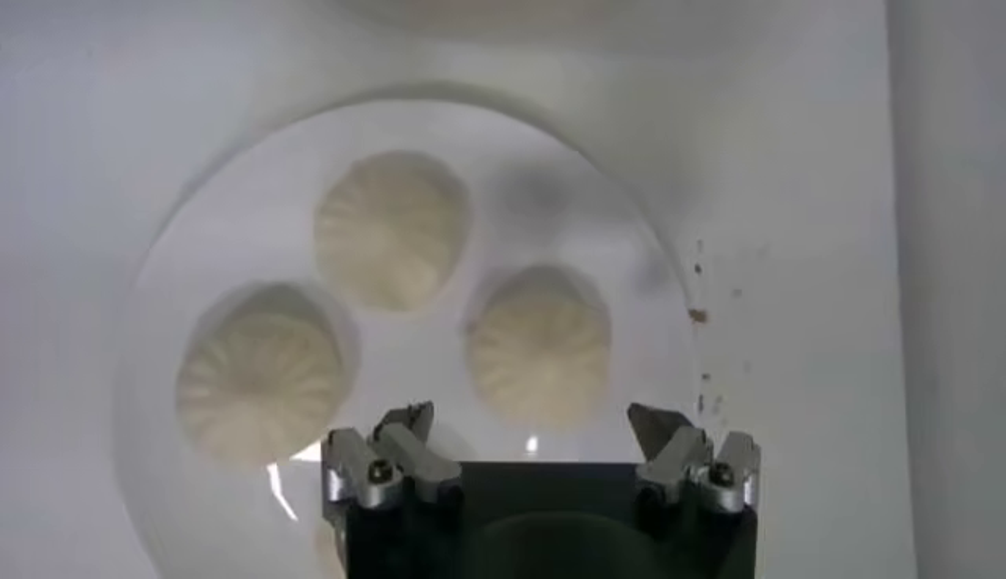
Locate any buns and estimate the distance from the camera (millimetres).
<539, 346>, 309mm
